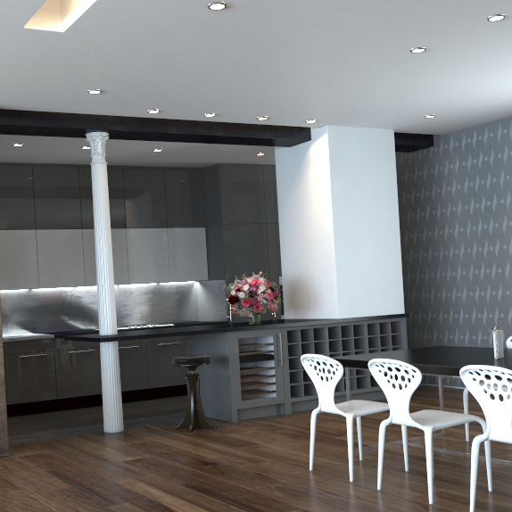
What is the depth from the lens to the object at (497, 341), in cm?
535.0
